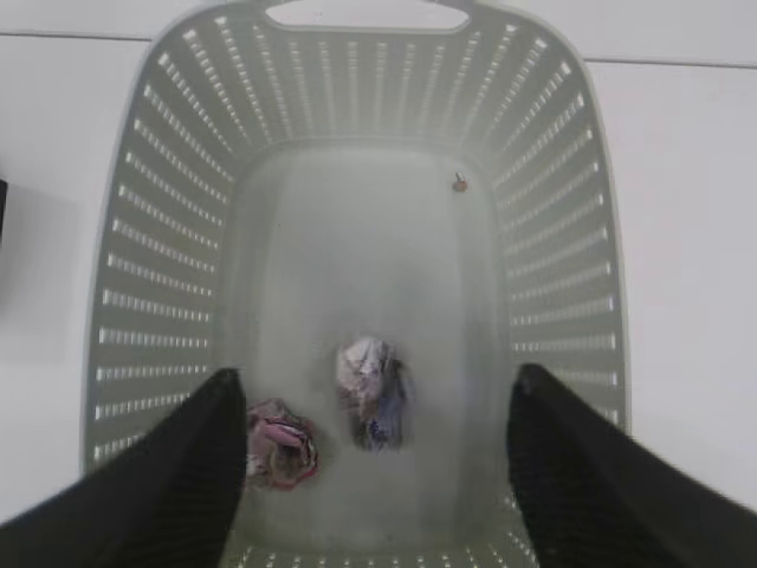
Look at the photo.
Question: Along the direction of approach, how far does the basket near (355, 107) lie ahead of the tips (cm)?
Answer: 15.5

Question: Is the arm lined up on the basket near (355, 107), give or take 1.3 centimeters? True or false?
Answer: false

